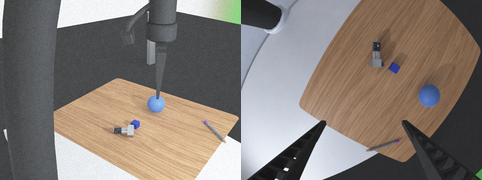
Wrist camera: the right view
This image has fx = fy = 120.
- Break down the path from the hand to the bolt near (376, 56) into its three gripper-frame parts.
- For the jaws to reach the bolt near (376, 56), they need to travel 0.026 meters right, 0.078 meters up and 0.140 meters forward.
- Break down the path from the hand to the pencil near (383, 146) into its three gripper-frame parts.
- For the jaws to reach the pencil near (383, 146), they need to travel 0.058 meters right, 0.172 meters down and 0.151 meters forward.
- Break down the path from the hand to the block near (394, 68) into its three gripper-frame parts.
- For the jaws to reach the block near (394, 68), they need to travel 0.068 meters right, 0.052 meters up and 0.145 meters forward.
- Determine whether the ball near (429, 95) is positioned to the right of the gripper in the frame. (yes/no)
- yes
